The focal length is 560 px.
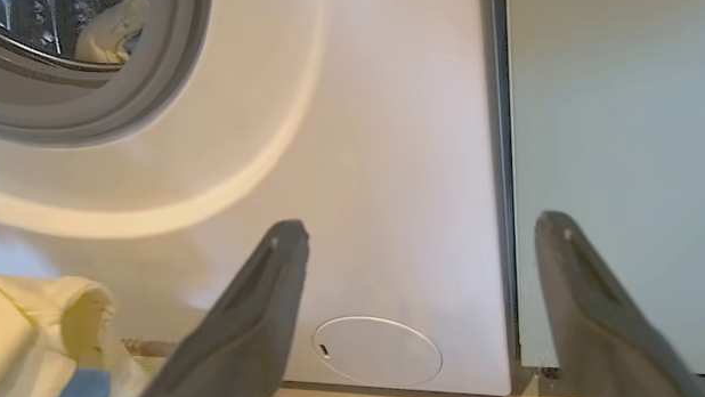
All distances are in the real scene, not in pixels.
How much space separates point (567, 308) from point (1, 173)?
0.468 metres

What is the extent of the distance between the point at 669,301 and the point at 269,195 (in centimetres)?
26.8

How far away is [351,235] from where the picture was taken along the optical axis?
14.72 inches

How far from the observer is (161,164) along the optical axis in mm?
399

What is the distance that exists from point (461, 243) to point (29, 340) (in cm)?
24.2

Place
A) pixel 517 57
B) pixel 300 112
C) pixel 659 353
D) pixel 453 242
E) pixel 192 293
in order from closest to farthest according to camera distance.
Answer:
pixel 659 353
pixel 517 57
pixel 300 112
pixel 453 242
pixel 192 293

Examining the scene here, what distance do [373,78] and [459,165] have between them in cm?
7.1

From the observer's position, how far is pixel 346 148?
324 millimetres

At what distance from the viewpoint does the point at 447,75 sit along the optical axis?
0.274m

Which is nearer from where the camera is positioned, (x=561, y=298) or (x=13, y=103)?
(x=561, y=298)

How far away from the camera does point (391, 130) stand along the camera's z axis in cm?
30.6

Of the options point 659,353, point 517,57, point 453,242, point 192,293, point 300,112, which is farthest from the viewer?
point 192,293

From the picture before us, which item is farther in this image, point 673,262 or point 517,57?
point 673,262

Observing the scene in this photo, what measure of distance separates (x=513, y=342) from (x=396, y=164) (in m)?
0.199

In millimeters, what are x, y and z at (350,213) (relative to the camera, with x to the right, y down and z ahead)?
(0, 10, 360)

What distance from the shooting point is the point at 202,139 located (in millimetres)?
372

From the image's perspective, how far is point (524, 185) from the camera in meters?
0.309

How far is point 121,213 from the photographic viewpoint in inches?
17.30

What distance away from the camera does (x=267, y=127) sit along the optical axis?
1.134 feet

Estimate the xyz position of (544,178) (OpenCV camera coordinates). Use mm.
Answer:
(107, -11, 302)

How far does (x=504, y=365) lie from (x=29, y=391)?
0.316m

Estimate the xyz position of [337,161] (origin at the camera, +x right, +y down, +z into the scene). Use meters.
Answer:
(-0.008, -0.022, 0.332)

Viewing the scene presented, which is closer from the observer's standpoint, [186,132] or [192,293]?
[186,132]
